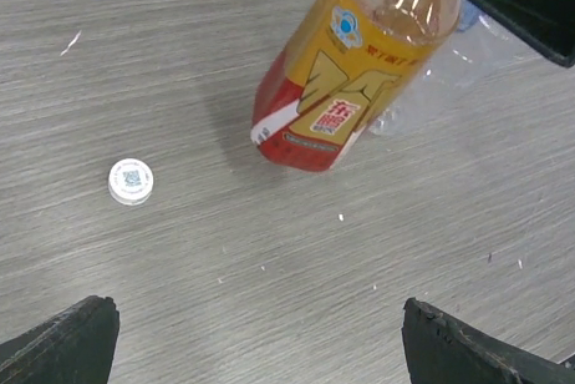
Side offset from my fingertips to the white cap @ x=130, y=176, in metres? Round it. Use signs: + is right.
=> -0.09
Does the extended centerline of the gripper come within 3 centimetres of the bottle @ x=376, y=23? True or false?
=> False
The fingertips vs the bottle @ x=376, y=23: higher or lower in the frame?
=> Lower
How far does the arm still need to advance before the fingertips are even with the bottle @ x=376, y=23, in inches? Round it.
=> 5
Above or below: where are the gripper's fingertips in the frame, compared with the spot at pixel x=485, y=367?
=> Above
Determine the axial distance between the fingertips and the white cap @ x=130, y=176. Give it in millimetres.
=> 171
